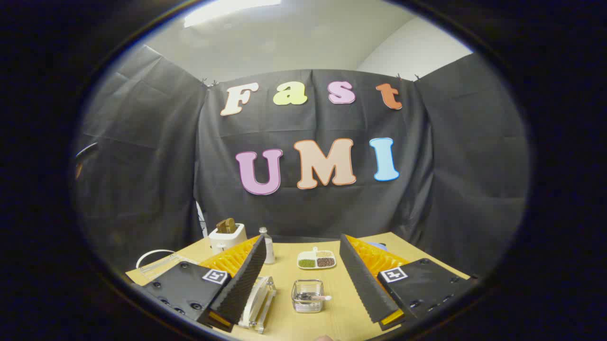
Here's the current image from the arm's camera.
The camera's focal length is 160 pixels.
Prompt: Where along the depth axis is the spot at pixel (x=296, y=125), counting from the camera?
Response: 88.0 centimetres

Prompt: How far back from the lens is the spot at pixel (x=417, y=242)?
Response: 77.2 centimetres

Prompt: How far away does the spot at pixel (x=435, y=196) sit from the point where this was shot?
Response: 73.0 centimetres

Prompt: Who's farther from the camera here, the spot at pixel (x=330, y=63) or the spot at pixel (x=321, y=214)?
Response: the spot at pixel (x=330, y=63)

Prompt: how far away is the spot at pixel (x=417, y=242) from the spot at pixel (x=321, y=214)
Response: 74.0 centimetres

